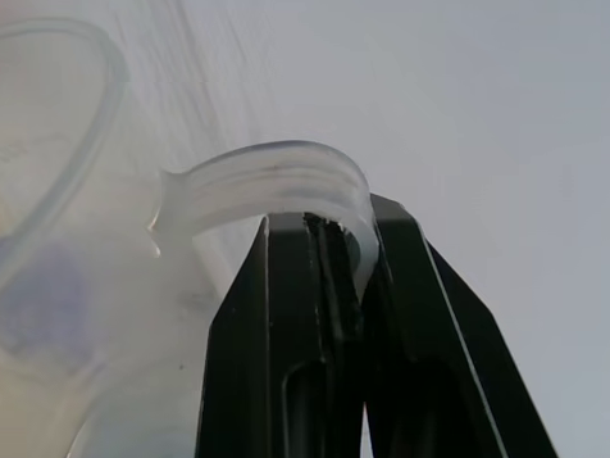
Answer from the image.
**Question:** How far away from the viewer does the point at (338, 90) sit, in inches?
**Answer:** 21.8

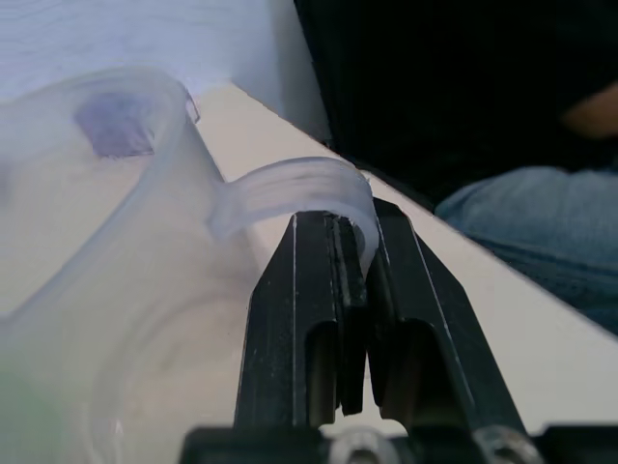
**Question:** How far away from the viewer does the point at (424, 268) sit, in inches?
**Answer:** 2.5

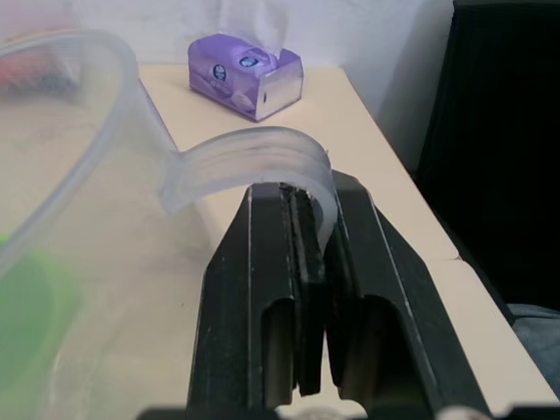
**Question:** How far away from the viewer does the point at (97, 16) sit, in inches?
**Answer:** 20.7

